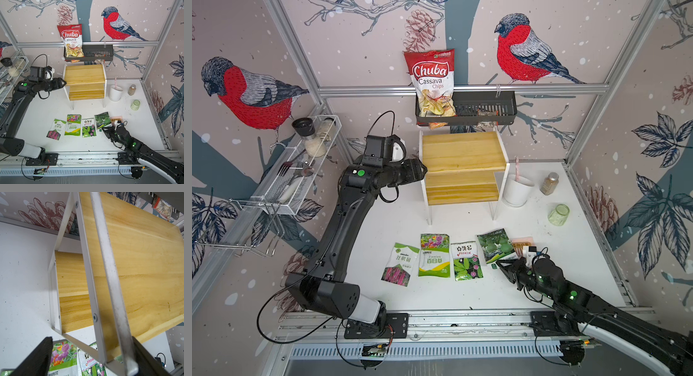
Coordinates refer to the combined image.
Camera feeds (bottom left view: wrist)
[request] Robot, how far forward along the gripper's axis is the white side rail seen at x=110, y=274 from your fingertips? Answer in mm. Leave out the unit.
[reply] 13
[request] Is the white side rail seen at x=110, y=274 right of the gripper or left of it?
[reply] right
